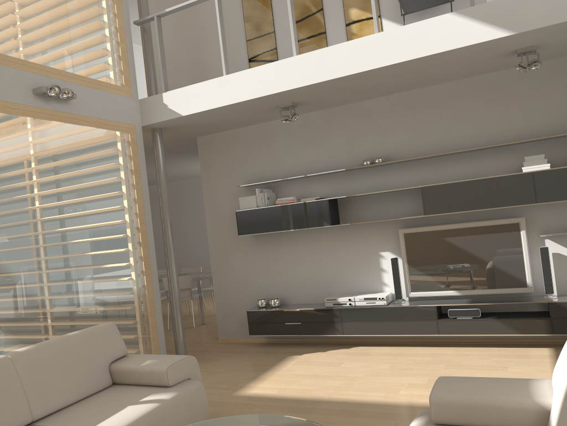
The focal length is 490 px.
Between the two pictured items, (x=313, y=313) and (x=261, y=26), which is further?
(x=261, y=26)

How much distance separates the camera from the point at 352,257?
18.4ft

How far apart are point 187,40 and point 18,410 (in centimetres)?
500

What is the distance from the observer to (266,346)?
588cm

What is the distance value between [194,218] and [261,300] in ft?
18.4

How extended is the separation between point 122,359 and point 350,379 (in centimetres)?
197

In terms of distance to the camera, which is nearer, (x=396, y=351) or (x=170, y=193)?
(x=396, y=351)

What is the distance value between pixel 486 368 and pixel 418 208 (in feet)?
5.72

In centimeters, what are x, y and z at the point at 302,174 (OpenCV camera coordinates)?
(23, -46, 584)

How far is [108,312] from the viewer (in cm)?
477

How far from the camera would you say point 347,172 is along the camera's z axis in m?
5.60

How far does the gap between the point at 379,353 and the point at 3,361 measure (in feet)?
11.3

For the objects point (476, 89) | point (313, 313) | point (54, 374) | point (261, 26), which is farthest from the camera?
point (261, 26)

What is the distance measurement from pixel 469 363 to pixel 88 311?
3.52 metres

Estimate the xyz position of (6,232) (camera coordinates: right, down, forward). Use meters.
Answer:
(-2.21, 0.16, 3.92)

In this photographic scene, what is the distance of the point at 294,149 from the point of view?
5.88m

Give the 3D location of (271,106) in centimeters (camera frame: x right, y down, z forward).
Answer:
(-13, -114, 524)

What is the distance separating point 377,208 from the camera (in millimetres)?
5455

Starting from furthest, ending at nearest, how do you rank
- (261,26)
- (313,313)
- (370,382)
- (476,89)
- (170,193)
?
(170,193) > (261,26) > (313,313) > (476,89) > (370,382)

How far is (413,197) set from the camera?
5.28 meters

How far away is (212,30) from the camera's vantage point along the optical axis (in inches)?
249

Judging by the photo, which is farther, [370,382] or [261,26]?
[261,26]

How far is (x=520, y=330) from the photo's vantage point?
459 centimetres
